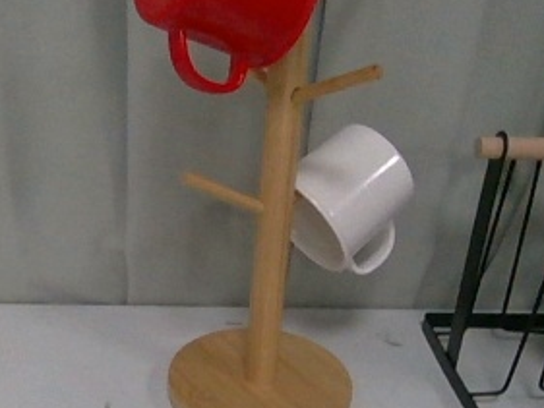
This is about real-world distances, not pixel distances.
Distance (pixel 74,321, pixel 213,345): 12.0 cm
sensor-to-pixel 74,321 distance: 58.8 cm
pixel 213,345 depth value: 54.8 cm
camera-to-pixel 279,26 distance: 38.4 cm
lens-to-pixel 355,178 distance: 47.2 cm
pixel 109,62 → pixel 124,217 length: 11.5 cm
